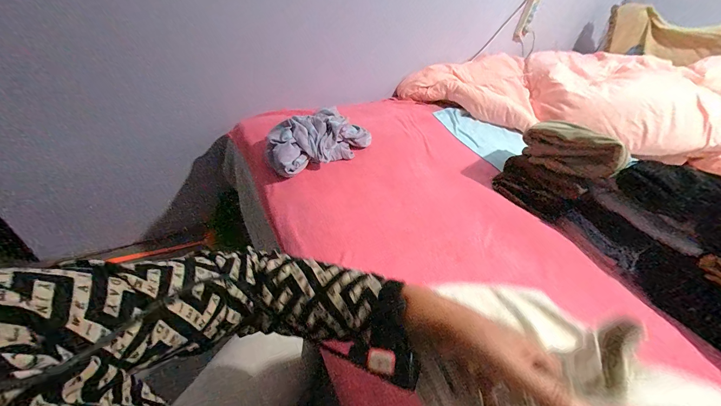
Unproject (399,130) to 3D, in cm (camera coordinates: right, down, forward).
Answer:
(13.7, -25.3, 106.8)

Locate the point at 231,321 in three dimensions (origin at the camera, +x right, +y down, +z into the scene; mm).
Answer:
(-131, 121, 312)

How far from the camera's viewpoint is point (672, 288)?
24.25 inches

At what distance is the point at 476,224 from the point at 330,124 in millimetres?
462

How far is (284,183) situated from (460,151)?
62.5 centimetres

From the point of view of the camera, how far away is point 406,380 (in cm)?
29.7

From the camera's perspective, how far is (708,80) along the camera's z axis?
4.123ft

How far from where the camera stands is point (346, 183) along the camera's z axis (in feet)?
2.61

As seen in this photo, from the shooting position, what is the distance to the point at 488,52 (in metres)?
1.46

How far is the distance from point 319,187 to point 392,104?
25.80 inches

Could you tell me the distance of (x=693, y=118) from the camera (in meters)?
1.03

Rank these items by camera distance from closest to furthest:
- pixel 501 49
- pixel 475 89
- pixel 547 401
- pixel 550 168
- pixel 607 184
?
pixel 547 401, pixel 607 184, pixel 550 168, pixel 475 89, pixel 501 49

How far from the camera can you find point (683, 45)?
1.40m

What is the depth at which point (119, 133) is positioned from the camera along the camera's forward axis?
26.32 inches

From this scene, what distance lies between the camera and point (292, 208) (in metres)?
0.70

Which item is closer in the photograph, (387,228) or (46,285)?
(46,285)

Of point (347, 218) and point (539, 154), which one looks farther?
point (539, 154)

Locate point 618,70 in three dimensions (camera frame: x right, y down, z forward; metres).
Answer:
(1.113, -0.570, 1.313)

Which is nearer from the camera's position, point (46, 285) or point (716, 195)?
point (46, 285)

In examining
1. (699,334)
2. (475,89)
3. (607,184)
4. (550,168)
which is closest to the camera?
(699,334)

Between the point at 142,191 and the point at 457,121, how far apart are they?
1104 millimetres

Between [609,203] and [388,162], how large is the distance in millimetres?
552

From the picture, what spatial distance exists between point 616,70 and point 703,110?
0.40m
